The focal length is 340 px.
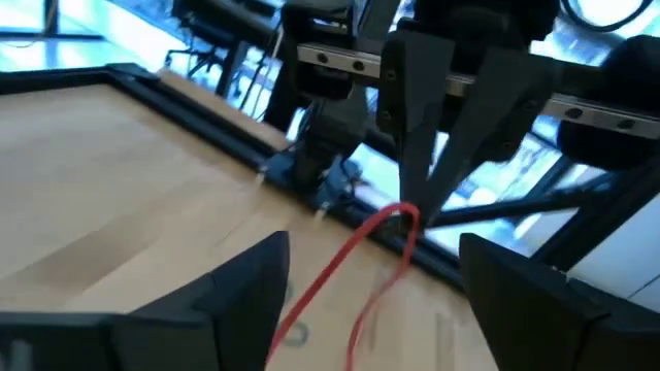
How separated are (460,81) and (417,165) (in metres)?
0.057

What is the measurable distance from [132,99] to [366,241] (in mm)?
444

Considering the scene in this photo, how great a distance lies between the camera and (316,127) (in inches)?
18.28

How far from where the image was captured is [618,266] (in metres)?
2.812

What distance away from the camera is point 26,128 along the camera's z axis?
390 mm

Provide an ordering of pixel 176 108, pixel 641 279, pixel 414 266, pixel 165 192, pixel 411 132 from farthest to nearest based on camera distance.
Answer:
pixel 641 279
pixel 176 108
pixel 414 266
pixel 165 192
pixel 411 132

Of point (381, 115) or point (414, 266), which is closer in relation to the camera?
point (381, 115)

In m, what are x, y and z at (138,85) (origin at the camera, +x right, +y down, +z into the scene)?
(-0.328, -0.175, 0.558)

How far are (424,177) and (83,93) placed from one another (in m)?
0.564

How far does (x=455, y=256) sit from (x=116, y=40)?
3283mm

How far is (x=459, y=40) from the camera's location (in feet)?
0.517

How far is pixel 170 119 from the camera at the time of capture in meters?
0.542

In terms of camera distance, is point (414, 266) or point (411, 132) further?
point (414, 266)

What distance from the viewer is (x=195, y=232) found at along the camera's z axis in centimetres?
37.7

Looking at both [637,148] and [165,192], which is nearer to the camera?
[637,148]

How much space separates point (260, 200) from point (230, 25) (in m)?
0.537

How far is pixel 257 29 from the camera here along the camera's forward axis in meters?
0.777

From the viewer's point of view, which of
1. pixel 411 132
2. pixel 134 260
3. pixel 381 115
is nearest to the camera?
pixel 411 132

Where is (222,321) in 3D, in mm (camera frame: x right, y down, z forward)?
(-20, 24, 61)

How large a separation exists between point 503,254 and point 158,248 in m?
0.339

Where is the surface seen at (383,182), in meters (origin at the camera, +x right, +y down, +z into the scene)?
(0.104, -0.013, 0.699)

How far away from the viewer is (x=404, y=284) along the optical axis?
0.468 meters

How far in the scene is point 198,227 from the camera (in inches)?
15.23
